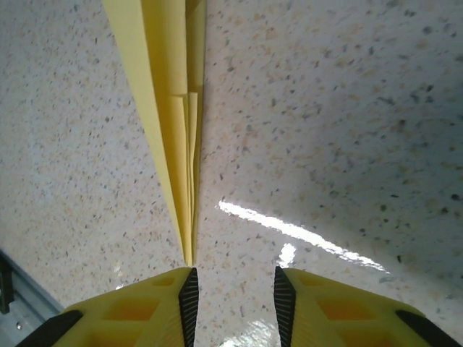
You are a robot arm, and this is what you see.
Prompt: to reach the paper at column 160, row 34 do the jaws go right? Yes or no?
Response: no

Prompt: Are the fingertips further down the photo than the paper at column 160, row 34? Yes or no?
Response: yes

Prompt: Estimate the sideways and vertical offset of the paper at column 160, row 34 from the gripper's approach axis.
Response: left by 0.033 m; up by 0.074 m

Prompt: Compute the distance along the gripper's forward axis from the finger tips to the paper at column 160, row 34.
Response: around 0.070 m

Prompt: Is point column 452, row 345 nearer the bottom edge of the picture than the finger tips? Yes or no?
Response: yes

